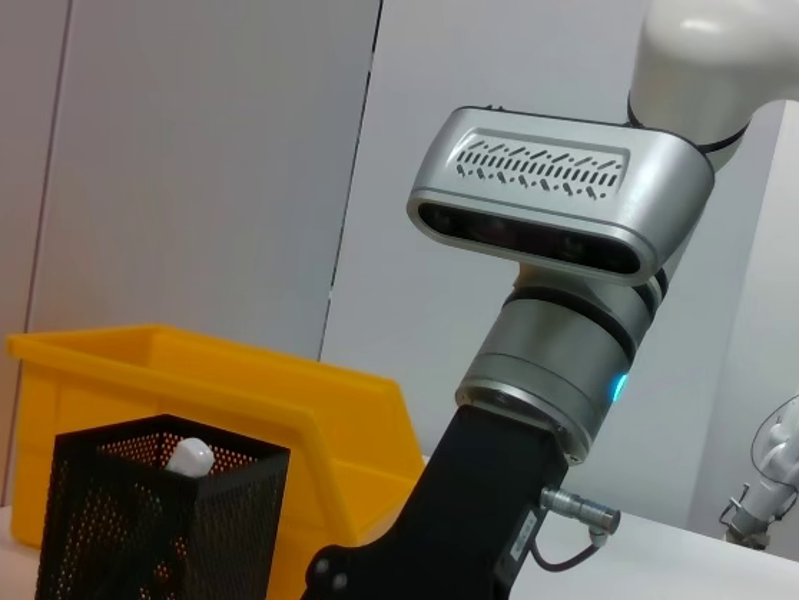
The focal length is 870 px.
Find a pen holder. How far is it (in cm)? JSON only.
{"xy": [156, 557], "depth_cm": 34.5}
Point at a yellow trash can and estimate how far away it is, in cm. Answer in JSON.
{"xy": [341, 421], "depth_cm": 57.1}
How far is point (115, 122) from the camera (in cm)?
57.5
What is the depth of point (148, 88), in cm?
59.8
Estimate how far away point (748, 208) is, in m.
0.811
